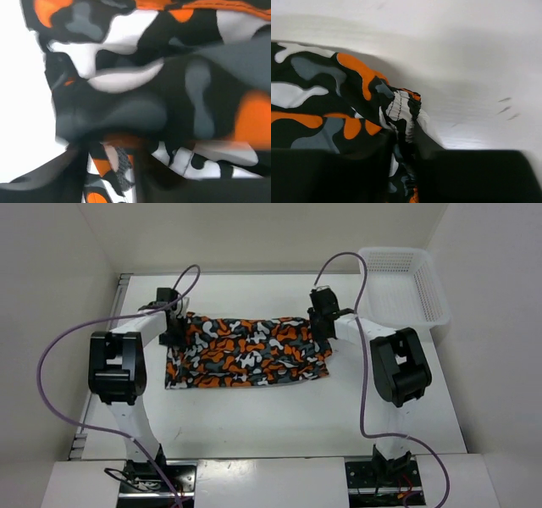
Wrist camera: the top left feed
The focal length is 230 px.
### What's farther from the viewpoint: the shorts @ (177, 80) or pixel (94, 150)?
Pixel (94, 150)

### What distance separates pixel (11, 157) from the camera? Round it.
17 cm

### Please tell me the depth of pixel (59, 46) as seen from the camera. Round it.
13 cm

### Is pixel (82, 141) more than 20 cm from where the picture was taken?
Nope

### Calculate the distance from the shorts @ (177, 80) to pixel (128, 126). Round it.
4 cm

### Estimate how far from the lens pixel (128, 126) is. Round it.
13 cm

